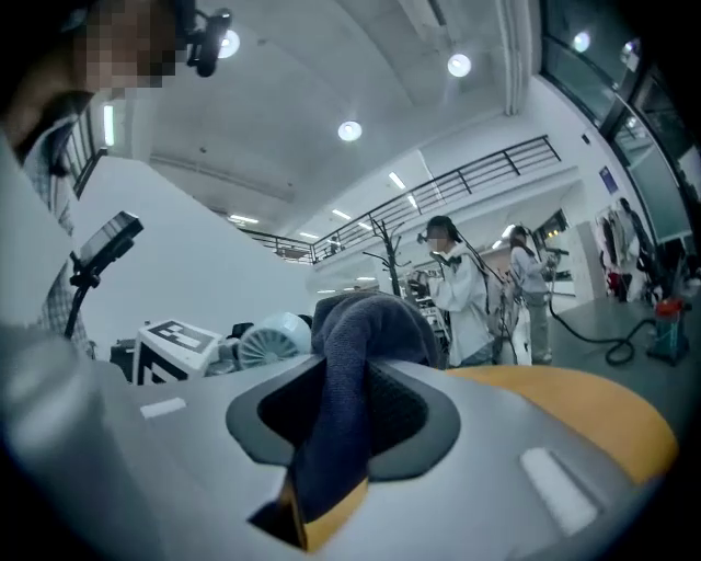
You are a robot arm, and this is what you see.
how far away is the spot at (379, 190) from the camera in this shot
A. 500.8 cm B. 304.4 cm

A.

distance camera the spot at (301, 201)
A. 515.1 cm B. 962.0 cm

A.

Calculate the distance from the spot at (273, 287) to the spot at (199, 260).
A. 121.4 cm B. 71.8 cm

A.

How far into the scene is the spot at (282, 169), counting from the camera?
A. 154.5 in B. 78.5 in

A.

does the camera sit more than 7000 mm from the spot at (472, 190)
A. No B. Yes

A.

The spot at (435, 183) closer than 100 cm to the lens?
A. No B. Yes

A.

